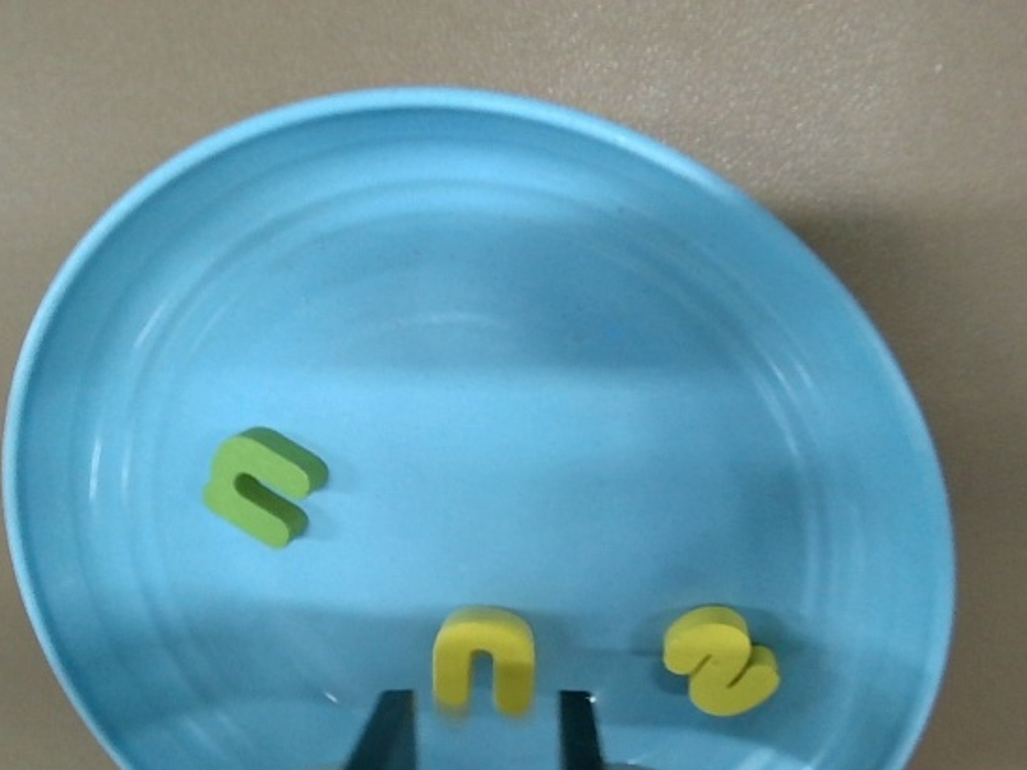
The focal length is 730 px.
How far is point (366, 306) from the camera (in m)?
0.151
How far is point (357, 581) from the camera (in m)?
0.174
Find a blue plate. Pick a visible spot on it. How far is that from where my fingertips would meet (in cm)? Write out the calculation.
Where the fingertips would meet: at (483, 732), depth: about 16.4 cm
Blue plate: at (486, 281), depth: about 14.5 cm
Forward = object depth - fingertip depth = 14.5 - 16.4 = -1.9 cm
Right of the fingertips: about 0.2 cm
Down from the fingertips: about -9.7 cm
Straight-line distance = sqrt(forward^2 + right^2 + down^2) = sqrt((-1.9)^2 + 0.2^2 + (-9.7)^2) = 9.9 cm
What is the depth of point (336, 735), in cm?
18.9
